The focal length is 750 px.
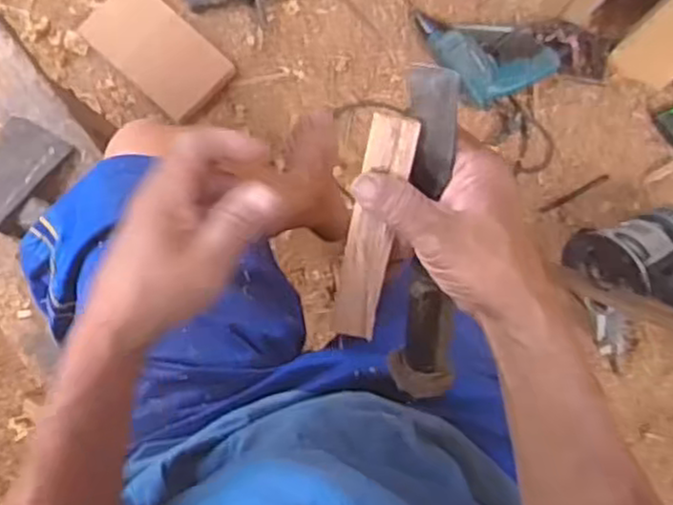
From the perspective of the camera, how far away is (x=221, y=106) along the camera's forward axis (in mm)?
1374

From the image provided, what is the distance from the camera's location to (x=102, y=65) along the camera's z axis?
4.419 feet

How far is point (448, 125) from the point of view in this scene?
0.446 meters

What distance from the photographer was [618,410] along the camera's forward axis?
137.5 centimetres

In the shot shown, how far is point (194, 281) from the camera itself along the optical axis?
0.437m

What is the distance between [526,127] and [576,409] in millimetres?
997

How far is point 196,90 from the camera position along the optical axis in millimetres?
1359

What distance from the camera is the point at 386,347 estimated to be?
2.031 ft

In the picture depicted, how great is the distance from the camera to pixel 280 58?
1394mm

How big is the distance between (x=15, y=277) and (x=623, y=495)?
1.839ft

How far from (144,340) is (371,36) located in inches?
42.85

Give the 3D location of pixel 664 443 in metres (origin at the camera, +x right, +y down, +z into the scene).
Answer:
(0.556, 0.321, 1.352)

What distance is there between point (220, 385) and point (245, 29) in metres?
0.964

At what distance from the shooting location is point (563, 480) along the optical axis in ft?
1.527

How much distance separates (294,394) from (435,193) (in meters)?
0.212

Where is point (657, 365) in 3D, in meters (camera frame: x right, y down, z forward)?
(0.551, 0.191, 1.362)

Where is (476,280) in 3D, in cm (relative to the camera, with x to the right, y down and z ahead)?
(7.8, 1.4, 43.2)

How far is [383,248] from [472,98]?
0.972 meters
